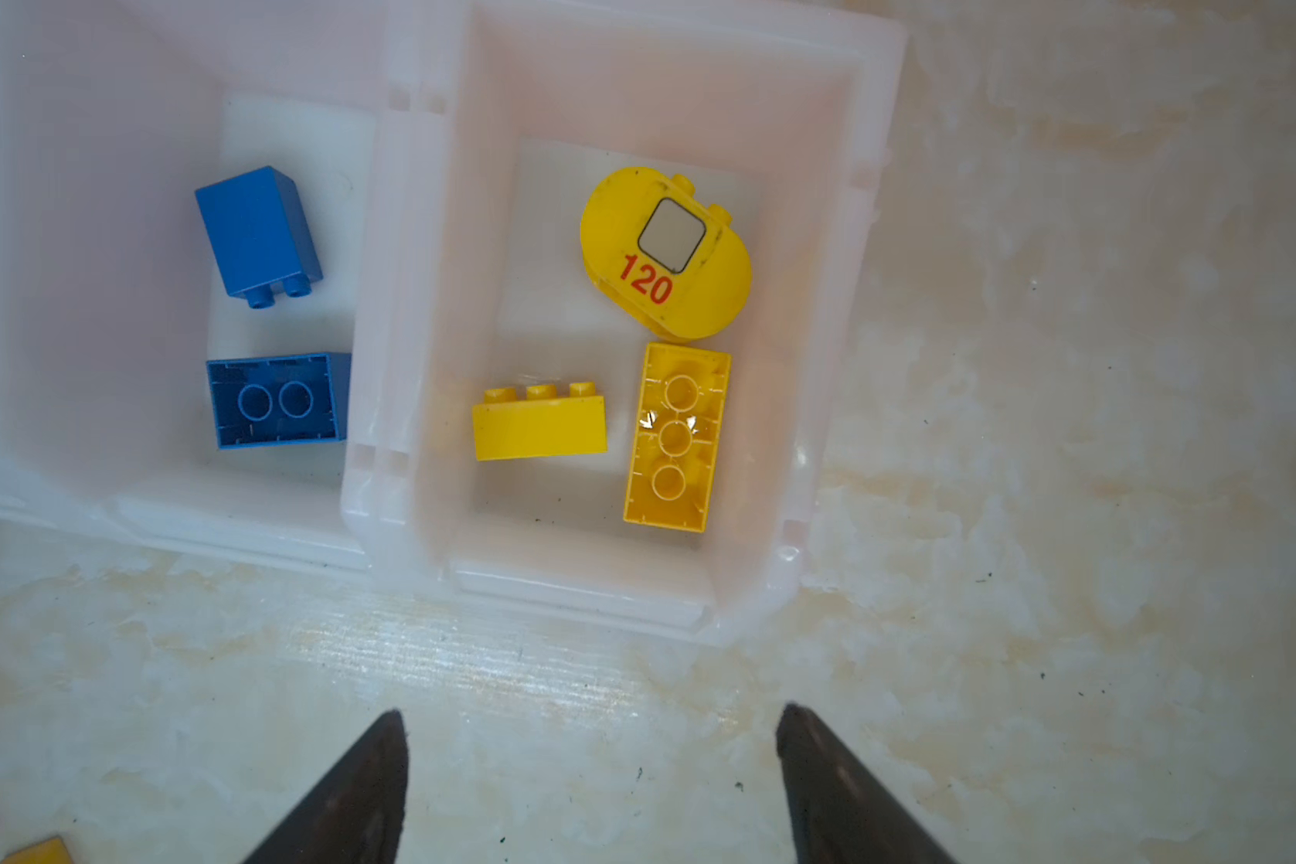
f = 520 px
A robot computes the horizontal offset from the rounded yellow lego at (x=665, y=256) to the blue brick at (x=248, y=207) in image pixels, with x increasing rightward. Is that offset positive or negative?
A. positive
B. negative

B. negative

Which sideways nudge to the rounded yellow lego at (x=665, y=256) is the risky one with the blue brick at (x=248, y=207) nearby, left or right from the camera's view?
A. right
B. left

B. left

